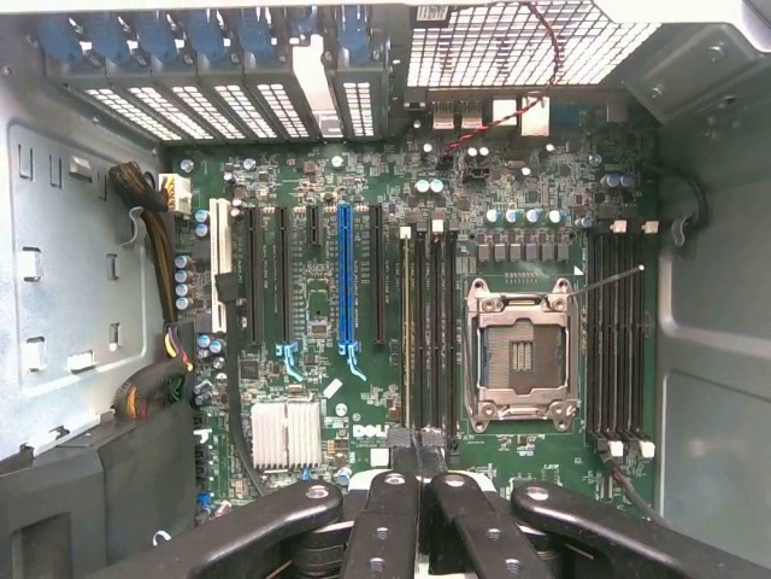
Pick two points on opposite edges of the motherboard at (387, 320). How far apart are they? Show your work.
True size: about 31.3 cm
Edge pixels: (195, 328), (655, 311)
Size in pixels = sqrt((655 - 195)^2 + (328 - 311)^2) = 460 px
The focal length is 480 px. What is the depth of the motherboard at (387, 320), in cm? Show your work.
Distance = focal length * true size / size in pixels = 480 * 31.3 / 460 = 32.7 cm
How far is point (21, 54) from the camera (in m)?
0.198
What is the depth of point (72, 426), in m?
0.225
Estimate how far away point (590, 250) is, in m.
0.318
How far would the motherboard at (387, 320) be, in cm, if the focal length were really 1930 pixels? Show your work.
Distance = focal length * true size / size in pixels = 1930 * 31.3 / 460 = 131.3 cm
